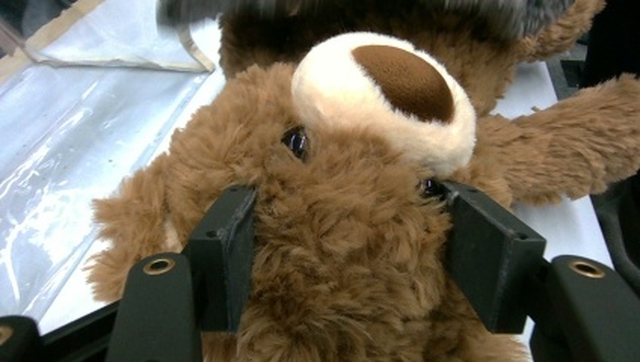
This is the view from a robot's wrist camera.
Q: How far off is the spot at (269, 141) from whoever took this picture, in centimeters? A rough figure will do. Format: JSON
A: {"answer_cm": 9}
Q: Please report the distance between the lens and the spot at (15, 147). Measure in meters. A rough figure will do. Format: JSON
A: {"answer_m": 0.26}
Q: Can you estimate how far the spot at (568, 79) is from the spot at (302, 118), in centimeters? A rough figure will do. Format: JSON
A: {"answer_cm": 143}
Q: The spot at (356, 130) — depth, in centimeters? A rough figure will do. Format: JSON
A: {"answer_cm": 9}
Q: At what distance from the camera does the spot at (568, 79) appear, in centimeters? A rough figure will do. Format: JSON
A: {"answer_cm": 116}
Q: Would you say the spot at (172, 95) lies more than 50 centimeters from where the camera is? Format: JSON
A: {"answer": false}
